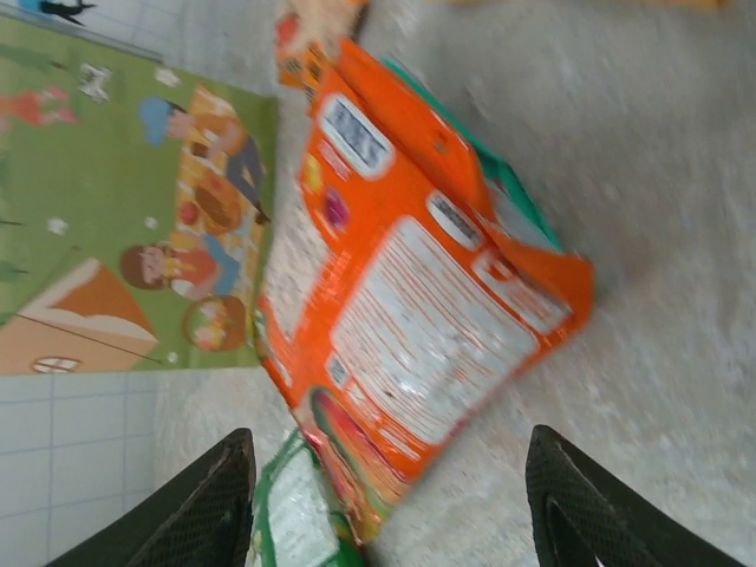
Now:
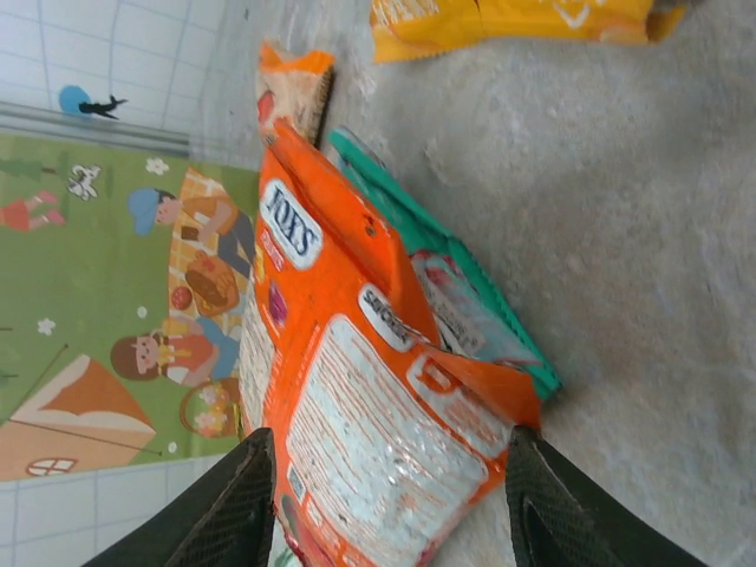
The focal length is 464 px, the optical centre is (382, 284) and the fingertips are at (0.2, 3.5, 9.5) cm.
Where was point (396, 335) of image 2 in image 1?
[464, 234]
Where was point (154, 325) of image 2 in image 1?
[161, 237]
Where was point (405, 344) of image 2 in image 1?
[472, 242]
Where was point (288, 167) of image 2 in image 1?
[353, 84]
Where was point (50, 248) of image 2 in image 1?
[61, 147]
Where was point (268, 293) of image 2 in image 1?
[325, 200]
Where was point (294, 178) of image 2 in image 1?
[359, 96]
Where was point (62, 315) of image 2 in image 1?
[72, 217]
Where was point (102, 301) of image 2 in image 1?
[112, 207]
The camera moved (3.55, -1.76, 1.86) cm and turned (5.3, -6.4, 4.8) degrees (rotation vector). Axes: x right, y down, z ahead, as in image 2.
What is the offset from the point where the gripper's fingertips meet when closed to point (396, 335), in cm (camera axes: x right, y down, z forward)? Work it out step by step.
Same point in image 1: (464, 234)
Lens distortion: small
Without the rotation = (464, 234) rotated by (-5.3, 6.4, -4.8) degrees = (515, 267)
Disparity in x = 515 - 396 = 119 px
Pixels from centre = 515 - 382 = 133 px
Depth = (focal length * move right - pixels from centre * move ahead) / disparity = (464 * 3.55 - 133 * 1.86) / 119 = (1647.2 - 247.38) / 119 = 1399.82 / 119 = 11.8 cm
Right of the camera = (x - centre x) * depth / focal length = (396 - 382) * 11.8 / 464 = 0.4 cm
Down from the camera = (y - centre y) * depth / focal length = (335 - 284) * 11.8 / 464 = 1.3 cm
Offset = (right, down, depth) - fingertips = (0.4, 1.3, 11.8) - (0.2, 3.5, 9.5) = (0.2, -2.2, 2.3) cm
Is that point where the fingertips would close? no
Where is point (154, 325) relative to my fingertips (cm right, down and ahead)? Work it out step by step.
Same point in image 1: (161, 237)
Lens distortion: small
Without the rotation = (161, 237) rotated by (-5.3, 6.4, -4.8) degrees = (221, 297)
Disparity in x = 221 - 154 = 67 px
Pixels from centre = 221 - 382 = -161 px
Depth = (focal length * move right - pixels from centre * move ahead) / disparity = (464 * 3.55 - (-161) * 1.86) / 67 = (1647.2 - (-299.46)) / 67 = 1946.66 / 67 = 29.1 cm
Right of the camera = (x - centre x) * depth / focal length = (154 - 382) * 29.1 / 464 = -14.3 cm
Down from the camera = (y - centre y) * depth / focal length = (325 - 284) * 29.1 / 464 = 2.6 cm
Offset = (right, down, depth) - fingertips = (-14.3, 2.6, 29.1) - (0.2, 3.5, 9.5) = (-14.5, -0.9, 19.6) cm
Is that point where the fingertips would close? no
